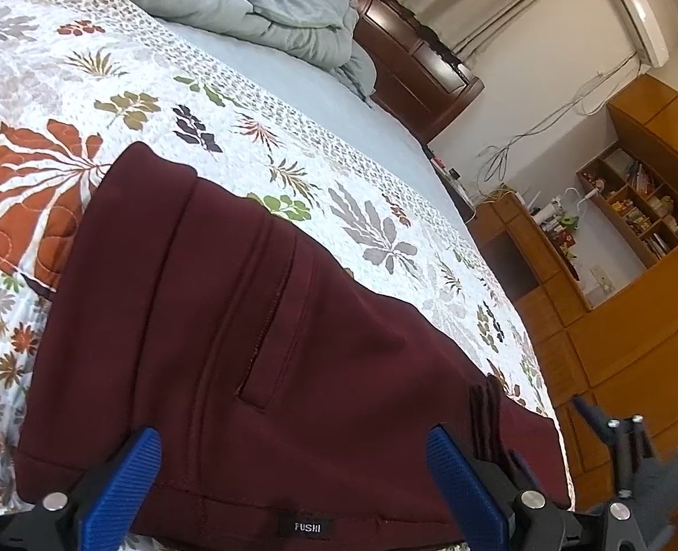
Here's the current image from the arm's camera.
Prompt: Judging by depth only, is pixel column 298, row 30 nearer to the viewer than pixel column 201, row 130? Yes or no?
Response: No

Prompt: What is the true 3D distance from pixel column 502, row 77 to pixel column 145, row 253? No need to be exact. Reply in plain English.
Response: As the crow flies, pixel column 502, row 77 to pixel column 145, row 253 is 2379 mm.

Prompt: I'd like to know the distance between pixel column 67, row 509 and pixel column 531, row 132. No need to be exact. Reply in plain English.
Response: The distance separating pixel column 67, row 509 and pixel column 531, row 132 is roughly 2685 mm.

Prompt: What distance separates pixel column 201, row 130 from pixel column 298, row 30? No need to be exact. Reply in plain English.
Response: Between pixel column 201, row 130 and pixel column 298, row 30, the distance is 900 mm.

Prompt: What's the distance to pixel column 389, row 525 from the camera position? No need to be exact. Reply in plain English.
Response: Pixel column 389, row 525 appears at a camera distance of 155 mm.

